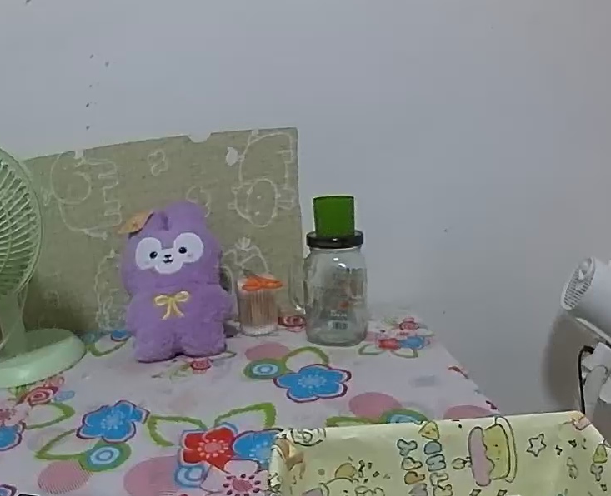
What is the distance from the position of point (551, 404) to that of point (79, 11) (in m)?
1.06

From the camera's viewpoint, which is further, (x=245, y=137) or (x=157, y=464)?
(x=245, y=137)

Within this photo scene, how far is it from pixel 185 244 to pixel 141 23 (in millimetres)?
344

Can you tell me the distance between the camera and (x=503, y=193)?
2.608ft

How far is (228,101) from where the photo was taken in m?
0.72

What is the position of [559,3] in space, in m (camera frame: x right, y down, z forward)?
(0.438, -0.447, 0.746)

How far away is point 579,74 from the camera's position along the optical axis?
772 millimetres

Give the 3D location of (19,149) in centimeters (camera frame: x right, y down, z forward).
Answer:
(-42.8, -17.1, 69.3)

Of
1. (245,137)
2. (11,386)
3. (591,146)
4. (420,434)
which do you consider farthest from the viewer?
(591,146)

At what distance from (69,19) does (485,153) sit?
2.194 ft

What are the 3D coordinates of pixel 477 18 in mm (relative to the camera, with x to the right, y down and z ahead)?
(274, -380, 738)

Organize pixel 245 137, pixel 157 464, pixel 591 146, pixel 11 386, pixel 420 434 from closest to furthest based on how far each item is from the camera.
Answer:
pixel 420 434
pixel 157 464
pixel 11 386
pixel 245 137
pixel 591 146

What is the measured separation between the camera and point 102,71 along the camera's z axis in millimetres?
692

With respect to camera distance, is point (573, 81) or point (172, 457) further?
point (573, 81)

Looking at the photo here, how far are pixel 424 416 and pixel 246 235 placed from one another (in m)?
0.40

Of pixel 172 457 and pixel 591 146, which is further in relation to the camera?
pixel 591 146

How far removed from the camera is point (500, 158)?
78.5cm

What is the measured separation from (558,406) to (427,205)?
48.6 cm

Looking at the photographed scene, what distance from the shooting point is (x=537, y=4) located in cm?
74.3

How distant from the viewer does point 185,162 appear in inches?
28.95

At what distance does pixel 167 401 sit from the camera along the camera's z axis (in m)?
0.52

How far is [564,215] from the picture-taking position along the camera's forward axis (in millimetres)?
814

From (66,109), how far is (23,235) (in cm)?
25.7
